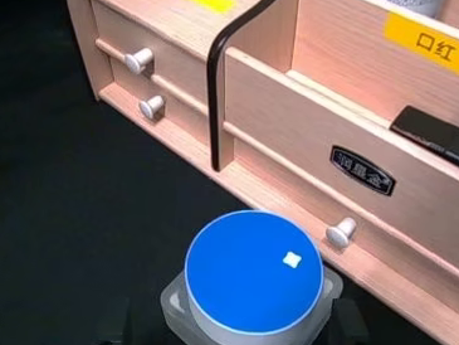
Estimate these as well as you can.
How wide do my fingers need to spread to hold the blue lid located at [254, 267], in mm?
52 millimetres

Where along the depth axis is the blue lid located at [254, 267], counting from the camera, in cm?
19.2 centimetres

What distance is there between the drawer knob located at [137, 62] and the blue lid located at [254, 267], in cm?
13.5 centimetres

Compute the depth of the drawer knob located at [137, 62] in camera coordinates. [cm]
27.0 centimetres

